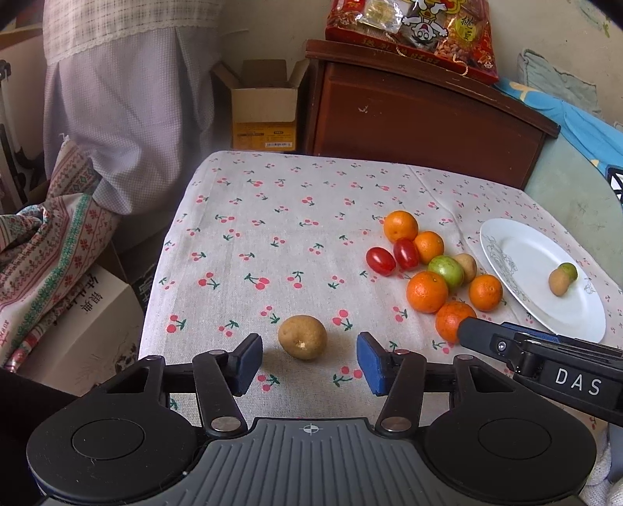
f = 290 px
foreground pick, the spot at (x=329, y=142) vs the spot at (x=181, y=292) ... the spot at (x=181, y=292)
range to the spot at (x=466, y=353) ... 18.6 centimeters
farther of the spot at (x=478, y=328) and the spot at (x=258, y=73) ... the spot at (x=258, y=73)
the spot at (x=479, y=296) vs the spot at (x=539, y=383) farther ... the spot at (x=479, y=296)
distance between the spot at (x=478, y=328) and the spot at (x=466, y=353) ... 4.6 centimeters
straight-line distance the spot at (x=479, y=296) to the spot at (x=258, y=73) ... 76.5 centimeters
